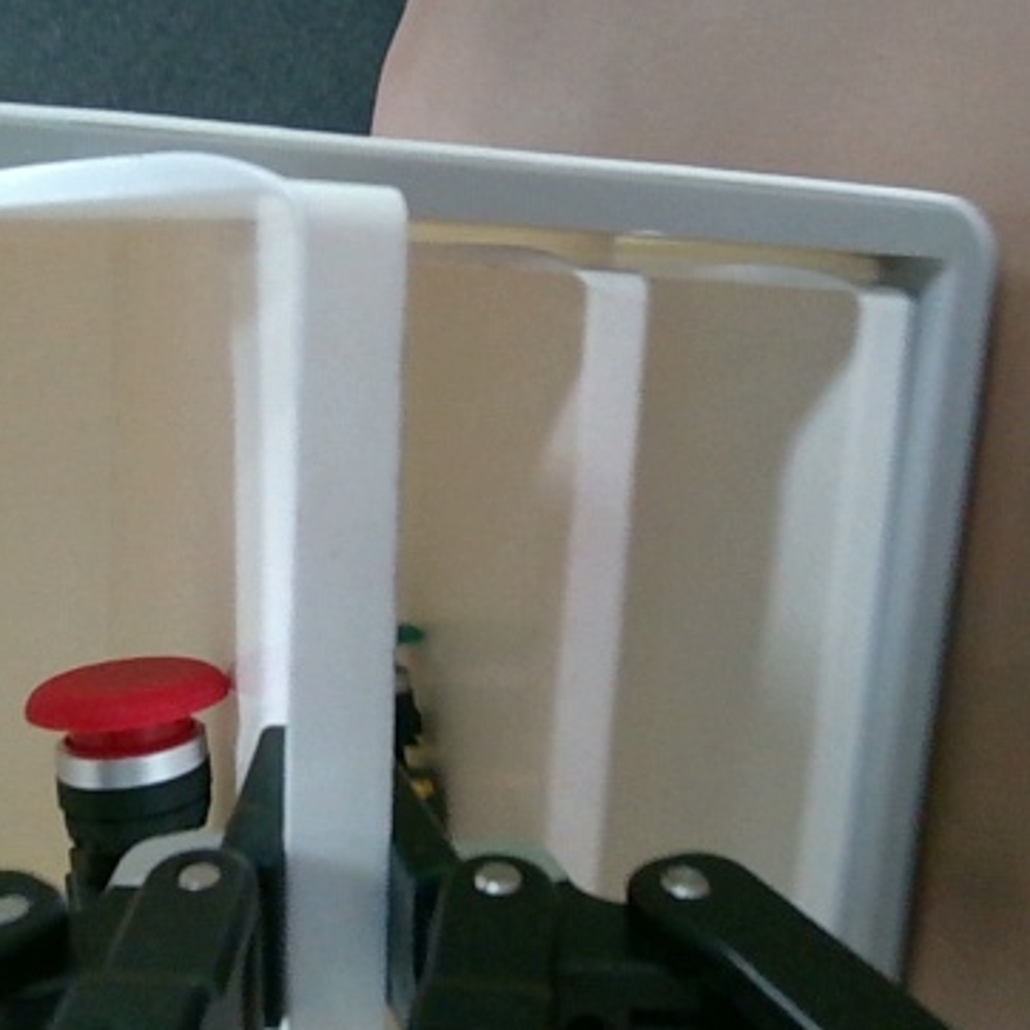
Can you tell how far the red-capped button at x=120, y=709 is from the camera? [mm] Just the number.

206

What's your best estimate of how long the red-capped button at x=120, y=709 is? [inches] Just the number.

1.5

